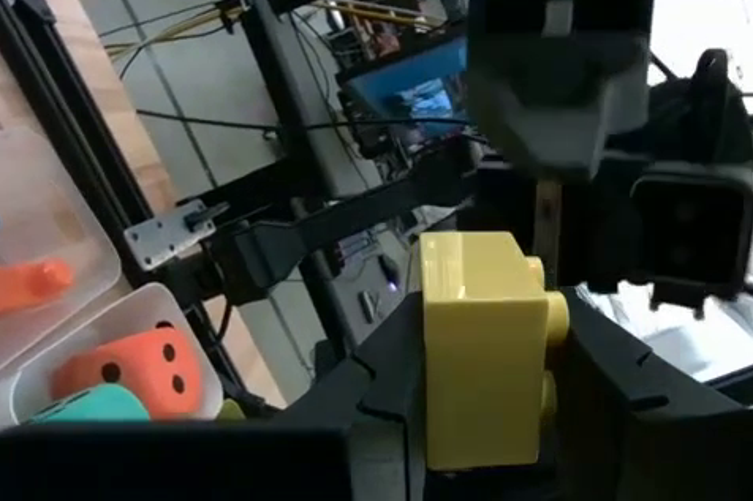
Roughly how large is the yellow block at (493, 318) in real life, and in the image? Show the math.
Actual size ≈ 4.2 cm
Opposite edges: (491, 232), (499, 465)
Size in pixels = √((499 − 491)² + (465 − 232)²) = 233 px
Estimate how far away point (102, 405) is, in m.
0.35
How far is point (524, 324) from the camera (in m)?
0.08
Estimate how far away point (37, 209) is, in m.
0.45
